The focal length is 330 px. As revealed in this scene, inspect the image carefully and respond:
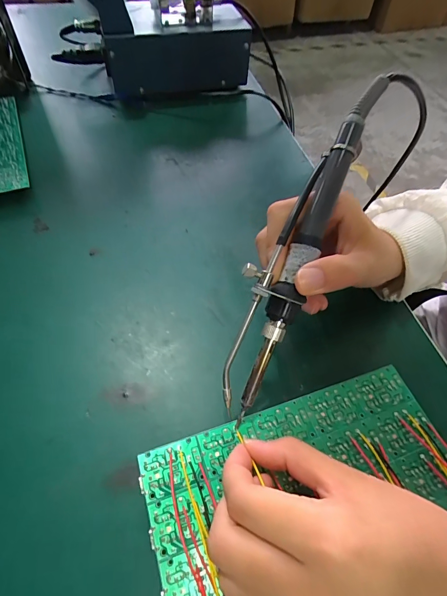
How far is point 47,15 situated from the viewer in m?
0.493

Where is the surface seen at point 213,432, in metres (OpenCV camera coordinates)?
(-0.006, 0.081, 0.200)

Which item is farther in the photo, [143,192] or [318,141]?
[318,141]

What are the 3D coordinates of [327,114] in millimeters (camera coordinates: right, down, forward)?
(464, -818, 1486)

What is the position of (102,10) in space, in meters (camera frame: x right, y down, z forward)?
(-0.129, -0.305, 0.355)

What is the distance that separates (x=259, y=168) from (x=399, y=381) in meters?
0.255

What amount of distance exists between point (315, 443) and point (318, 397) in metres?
0.028

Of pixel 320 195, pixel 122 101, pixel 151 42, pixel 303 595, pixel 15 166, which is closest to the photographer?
pixel 303 595

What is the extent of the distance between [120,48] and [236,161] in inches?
6.88

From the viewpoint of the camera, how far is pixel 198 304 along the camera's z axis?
10.53 inches

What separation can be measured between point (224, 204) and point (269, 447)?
232 mm

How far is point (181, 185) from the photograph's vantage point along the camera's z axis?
1.153 ft

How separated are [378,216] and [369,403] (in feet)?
0.536

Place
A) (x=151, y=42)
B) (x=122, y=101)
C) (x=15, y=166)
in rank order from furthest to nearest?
1. (x=122, y=101)
2. (x=151, y=42)
3. (x=15, y=166)

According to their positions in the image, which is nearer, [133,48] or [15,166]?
[15,166]

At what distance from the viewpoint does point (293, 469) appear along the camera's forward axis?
6.75 inches

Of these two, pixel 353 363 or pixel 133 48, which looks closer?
pixel 353 363

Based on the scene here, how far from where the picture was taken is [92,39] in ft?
1.376

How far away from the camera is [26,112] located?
0.398m

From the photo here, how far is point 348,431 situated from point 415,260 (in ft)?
0.437

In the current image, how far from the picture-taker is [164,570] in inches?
6.39

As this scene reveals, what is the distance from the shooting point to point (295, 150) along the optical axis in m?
0.372

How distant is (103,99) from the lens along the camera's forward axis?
1.345ft
